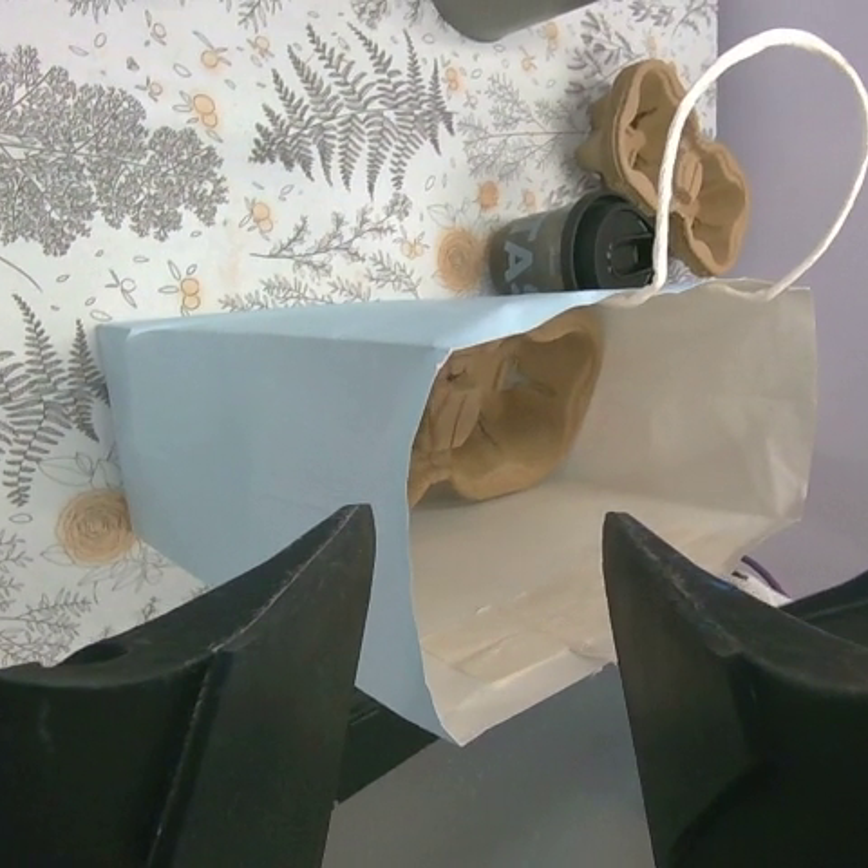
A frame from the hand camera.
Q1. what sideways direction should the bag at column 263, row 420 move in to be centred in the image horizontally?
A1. Right

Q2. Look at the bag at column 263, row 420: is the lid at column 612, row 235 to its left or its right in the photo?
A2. Right

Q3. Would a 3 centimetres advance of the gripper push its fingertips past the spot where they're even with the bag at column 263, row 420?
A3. No

